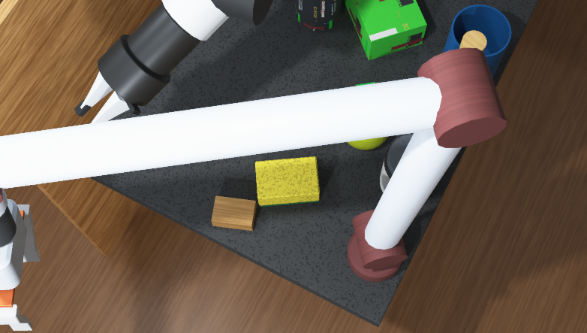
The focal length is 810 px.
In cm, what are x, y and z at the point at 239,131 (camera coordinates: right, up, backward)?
(-4.8, 3.0, -71.6)

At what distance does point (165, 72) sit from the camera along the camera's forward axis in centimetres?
91.4

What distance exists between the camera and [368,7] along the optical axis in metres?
1.289

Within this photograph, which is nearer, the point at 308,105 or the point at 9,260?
the point at 308,105

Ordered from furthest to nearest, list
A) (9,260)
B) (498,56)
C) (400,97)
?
(498,56) → (9,260) → (400,97)

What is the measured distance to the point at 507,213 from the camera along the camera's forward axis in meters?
2.087

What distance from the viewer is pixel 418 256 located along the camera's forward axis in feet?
6.729

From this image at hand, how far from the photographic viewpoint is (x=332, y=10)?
1.291m

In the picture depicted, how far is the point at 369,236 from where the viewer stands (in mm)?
1079

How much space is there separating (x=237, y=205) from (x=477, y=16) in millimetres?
472

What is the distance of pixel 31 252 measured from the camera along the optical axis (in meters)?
1.011

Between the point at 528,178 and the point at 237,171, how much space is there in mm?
1107

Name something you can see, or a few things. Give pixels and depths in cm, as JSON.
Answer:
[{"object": "block", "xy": [233, 213], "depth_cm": 121.2}, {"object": "sponge", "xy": [287, 181], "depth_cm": 121.2}]

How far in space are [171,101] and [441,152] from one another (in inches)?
24.96

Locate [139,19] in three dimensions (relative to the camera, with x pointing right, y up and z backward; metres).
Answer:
(-0.306, 0.292, -1.616)

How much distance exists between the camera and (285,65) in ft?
4.349

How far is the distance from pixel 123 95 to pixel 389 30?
51.8 centimetres
